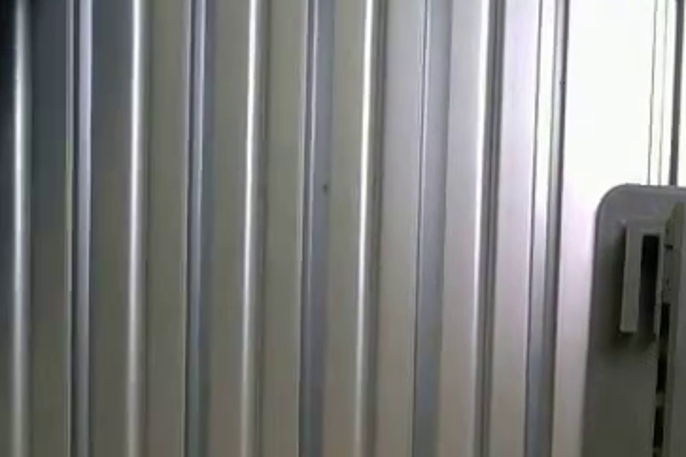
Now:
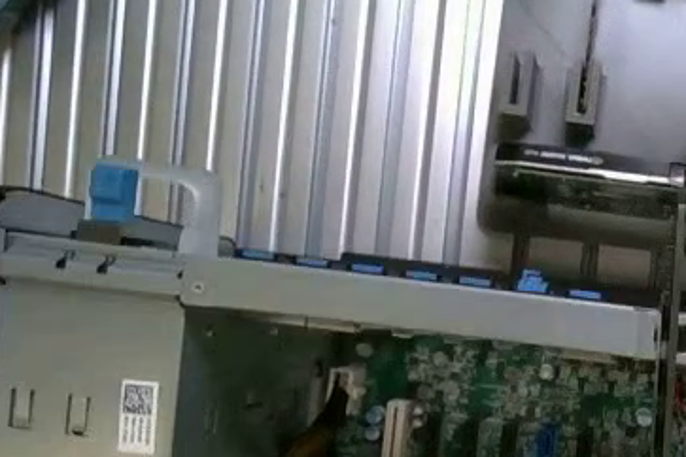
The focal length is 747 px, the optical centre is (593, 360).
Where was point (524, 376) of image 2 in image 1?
out of view
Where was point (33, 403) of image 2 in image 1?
out of view
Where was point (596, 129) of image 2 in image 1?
out of view
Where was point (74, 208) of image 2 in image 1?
out of view
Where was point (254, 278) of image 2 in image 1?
out of view
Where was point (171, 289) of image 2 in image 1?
out of view
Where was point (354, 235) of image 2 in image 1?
out of view
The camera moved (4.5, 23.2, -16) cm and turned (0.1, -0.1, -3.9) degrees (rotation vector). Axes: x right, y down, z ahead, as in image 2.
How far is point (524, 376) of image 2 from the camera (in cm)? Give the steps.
Same point in image 1: out of view, so can't triangulate
Estimated depth ~ 40.4 cm
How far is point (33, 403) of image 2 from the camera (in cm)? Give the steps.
Same point in image 1: out of view, so can't triangulate
Estimated depth ~ 25.4 cm
